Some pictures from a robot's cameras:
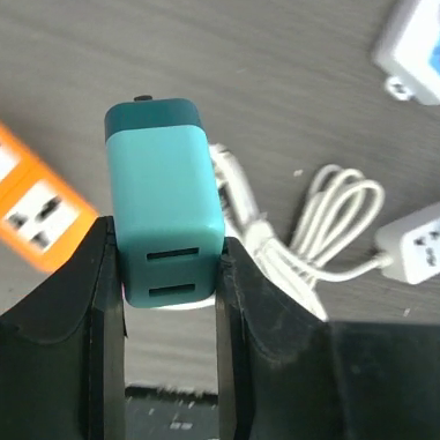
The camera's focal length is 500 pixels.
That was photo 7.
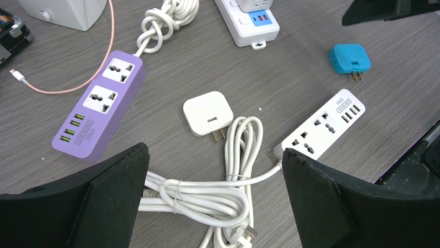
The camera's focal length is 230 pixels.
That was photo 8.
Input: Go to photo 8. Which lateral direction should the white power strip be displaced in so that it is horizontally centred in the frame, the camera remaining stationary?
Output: left
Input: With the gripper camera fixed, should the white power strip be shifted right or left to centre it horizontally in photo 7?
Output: left
